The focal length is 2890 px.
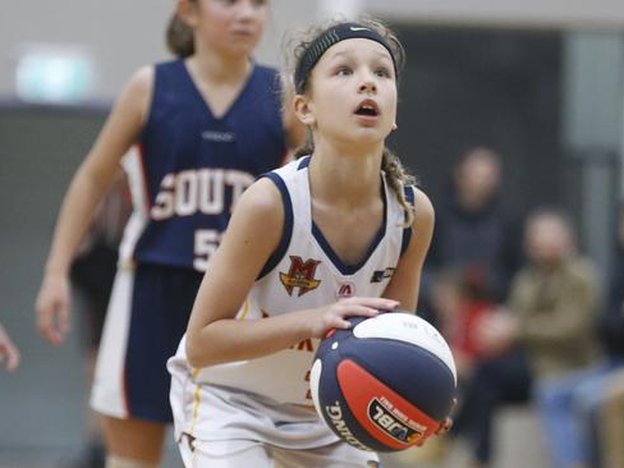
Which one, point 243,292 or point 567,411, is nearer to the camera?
point 243,292

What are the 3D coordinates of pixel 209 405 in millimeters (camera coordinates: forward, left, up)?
(7343, 262, -437)

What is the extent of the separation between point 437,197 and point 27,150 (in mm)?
2950

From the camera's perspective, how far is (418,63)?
68.7ft

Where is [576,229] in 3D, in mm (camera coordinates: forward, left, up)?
(21277, -1946, 33)

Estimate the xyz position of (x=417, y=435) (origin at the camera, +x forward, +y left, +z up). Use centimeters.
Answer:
(656, -24, -46)

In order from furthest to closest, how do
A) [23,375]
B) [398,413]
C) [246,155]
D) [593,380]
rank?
[23,375]
[593,380]
[246,155]
[398,413]

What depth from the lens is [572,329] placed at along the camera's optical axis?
17.3 m

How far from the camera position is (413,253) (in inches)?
290

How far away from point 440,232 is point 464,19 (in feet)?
9.92

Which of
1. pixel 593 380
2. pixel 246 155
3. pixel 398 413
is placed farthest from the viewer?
pixel 593 380

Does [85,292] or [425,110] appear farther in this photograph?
[425,110]

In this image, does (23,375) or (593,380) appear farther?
(23,375)

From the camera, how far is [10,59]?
64.1 ft

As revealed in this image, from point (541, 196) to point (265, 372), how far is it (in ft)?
46.0

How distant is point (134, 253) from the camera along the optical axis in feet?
29.4

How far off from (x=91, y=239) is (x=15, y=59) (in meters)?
2.68

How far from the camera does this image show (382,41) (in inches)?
279

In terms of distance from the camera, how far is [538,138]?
2120 centimetres

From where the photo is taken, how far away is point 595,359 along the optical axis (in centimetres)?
1786

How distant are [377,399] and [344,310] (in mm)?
215

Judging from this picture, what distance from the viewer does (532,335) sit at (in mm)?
17471

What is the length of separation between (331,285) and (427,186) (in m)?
13.7
